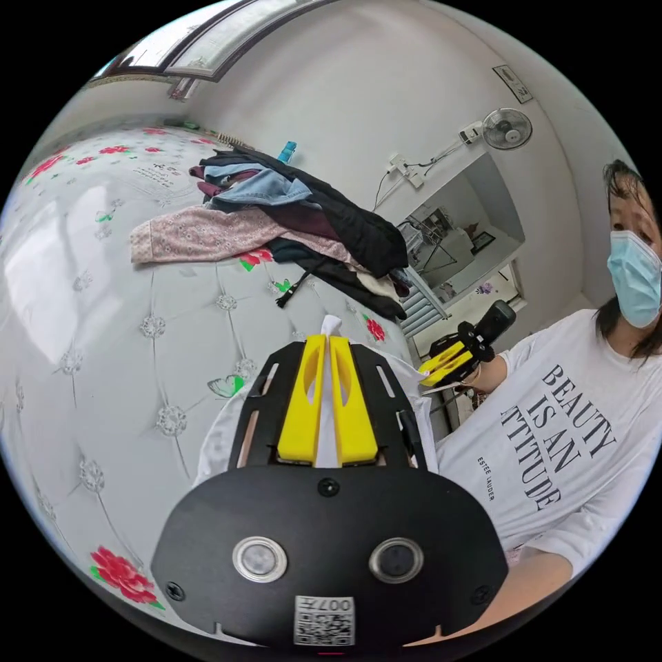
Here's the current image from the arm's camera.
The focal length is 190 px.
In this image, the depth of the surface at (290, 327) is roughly 32.4 cm.
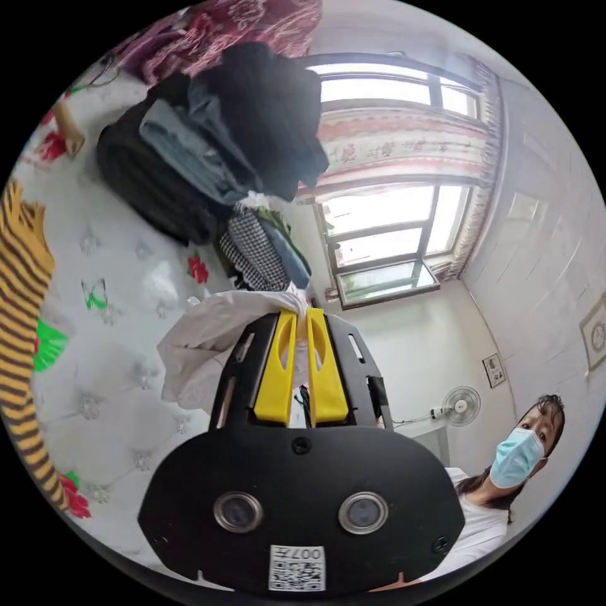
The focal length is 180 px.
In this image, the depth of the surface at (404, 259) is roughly 232.8 cm.
